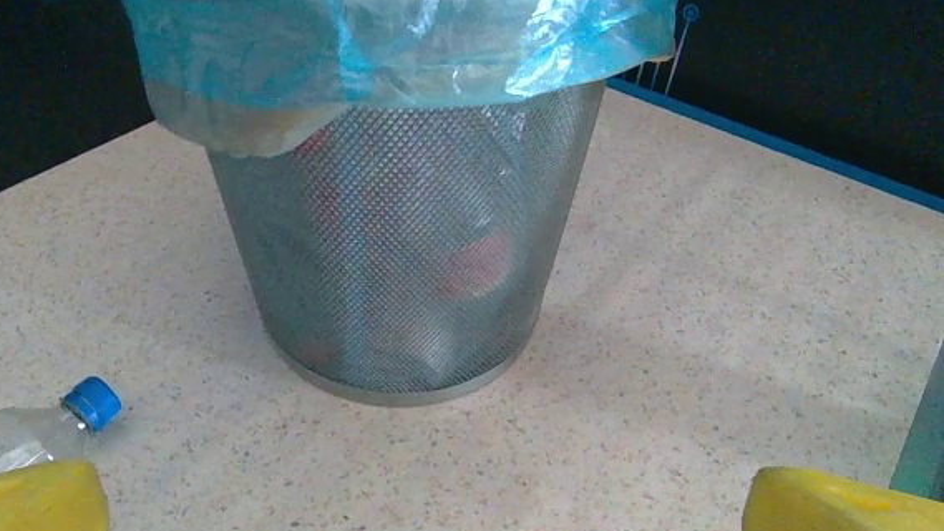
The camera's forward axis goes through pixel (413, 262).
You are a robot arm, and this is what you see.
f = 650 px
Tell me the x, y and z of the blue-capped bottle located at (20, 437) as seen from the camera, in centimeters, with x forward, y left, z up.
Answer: 35.5, 21.8, -9.7
